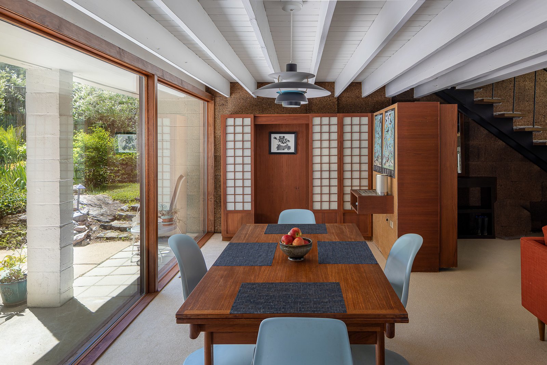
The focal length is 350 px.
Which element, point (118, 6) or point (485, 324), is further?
point (485, 324)

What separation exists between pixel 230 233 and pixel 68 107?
3.46 meters

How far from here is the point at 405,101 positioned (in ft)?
18.7

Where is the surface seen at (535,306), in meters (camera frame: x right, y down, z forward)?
(1.89, 0.89, 2.56)

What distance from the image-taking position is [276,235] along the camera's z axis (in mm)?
2924

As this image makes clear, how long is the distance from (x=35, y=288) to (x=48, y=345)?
39 cm

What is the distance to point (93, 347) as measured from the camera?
2480mm

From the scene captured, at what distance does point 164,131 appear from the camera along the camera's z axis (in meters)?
3.75

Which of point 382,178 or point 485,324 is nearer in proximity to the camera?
point 485,324

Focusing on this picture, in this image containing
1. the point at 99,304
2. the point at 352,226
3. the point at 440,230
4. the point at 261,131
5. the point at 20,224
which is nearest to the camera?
the point at 20,224

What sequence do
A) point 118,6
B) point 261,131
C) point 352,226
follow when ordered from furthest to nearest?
point 261,131 > point 352,226 > point 118,6

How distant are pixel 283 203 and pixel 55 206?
400 centimetres

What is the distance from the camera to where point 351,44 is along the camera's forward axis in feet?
11.4

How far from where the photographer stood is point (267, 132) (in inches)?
228

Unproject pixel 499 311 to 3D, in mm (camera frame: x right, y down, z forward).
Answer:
(1962, 1115, 3078)

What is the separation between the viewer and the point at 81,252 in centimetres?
240

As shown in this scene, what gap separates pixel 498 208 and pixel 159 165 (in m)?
5.11

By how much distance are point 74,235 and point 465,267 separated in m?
4.07

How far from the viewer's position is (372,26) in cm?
285

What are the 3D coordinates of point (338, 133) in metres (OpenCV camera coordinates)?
(0.97, -0.72, 5.29)

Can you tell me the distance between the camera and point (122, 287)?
305 centimetres

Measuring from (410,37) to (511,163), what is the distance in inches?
146

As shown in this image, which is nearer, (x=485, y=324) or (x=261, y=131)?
(x=485, y=324)
